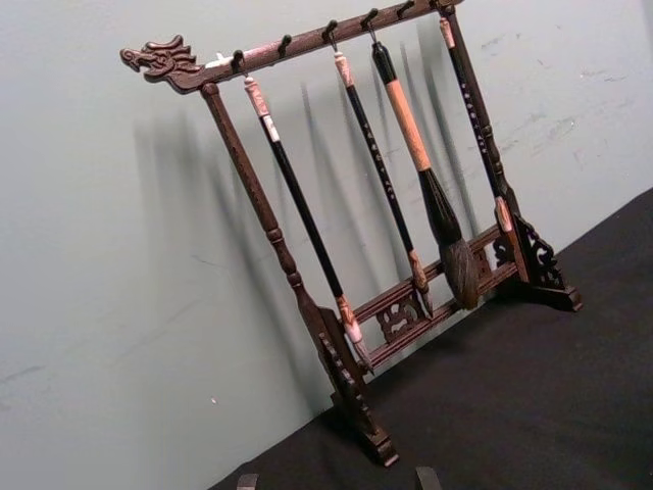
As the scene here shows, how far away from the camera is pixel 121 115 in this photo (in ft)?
1.48

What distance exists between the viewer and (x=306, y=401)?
51.8cm

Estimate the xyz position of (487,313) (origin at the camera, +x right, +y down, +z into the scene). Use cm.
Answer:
(21.5, 10.1, 54.2)

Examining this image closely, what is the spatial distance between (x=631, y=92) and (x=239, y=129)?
2.203ft

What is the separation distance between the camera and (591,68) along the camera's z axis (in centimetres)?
65.4

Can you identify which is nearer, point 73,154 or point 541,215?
point 73,154

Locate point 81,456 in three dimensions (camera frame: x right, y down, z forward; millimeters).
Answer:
(-275, 242, 442)

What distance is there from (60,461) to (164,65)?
1.417 ft

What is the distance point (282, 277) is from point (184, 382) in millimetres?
169

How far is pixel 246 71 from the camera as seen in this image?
373mm

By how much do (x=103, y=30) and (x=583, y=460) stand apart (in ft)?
2.08

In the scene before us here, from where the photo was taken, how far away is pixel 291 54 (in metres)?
0.39

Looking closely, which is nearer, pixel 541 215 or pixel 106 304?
pixel 106 304

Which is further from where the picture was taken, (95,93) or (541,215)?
(541,215)

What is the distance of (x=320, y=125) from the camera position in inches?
20.07

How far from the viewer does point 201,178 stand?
0.47 m

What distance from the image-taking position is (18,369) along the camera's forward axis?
0.42m
